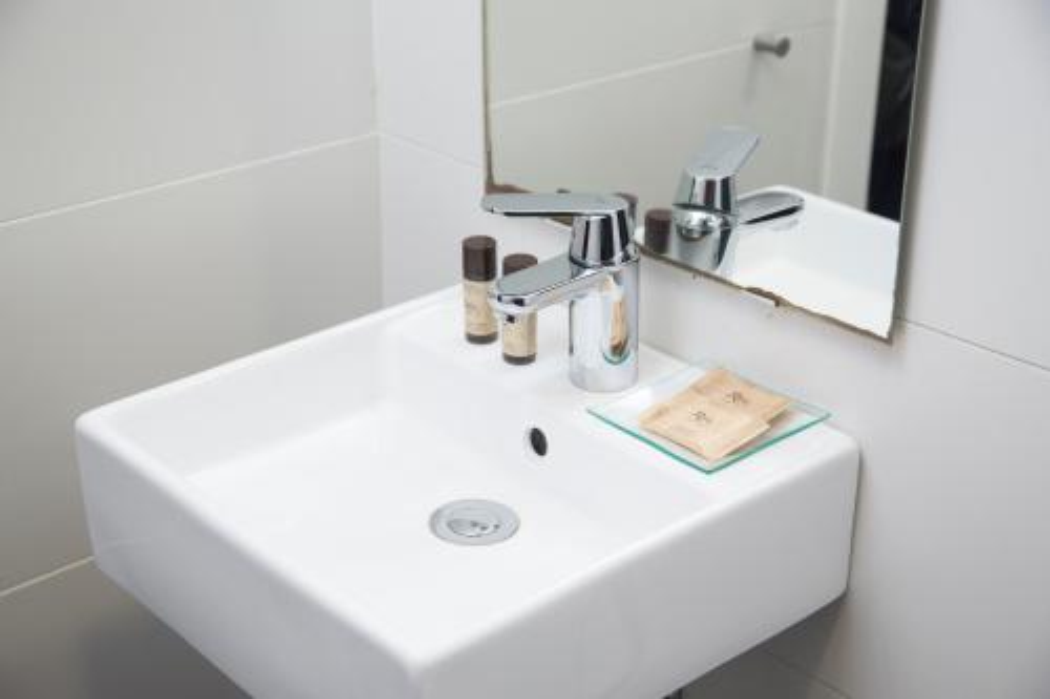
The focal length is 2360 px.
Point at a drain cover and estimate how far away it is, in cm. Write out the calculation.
Pixel: (473, 521)
Edge pixels: (431, 521), (517, 523)
Span in the image = √((517 - 431)² + (523 - 521)²) = 86 px
Physical span ≈ 6.4 cm
Depth = focal length · physical span / span in the image = 2360 · 6.4 / 86 = 175.6 cm
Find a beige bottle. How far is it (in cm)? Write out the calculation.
Pixel: (521, 324)
Edge pixels: (519, 252), (519, 364)
Span in the image = 364 - 252 = 112 px
Physical span ≈ 8.5 cm
Depth = focal length · physical span / span in the image = 2360 · 8.5 / 112 = 179.1 cm
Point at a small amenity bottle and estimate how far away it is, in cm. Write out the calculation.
Pixel: (479, 288)
Edge pixels: (477, 236), (479, 343)
Span in the image = √((479 - 477)² + (343 - 236)²) = 107 px
Physical span ≈ 8.2 cm
Depth = focal length · physical span / span in the image = 2360 · 8.2 / 107 = 180.9 cm
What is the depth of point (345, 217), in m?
2.046
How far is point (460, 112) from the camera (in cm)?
193.7
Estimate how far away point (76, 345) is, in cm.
189.5
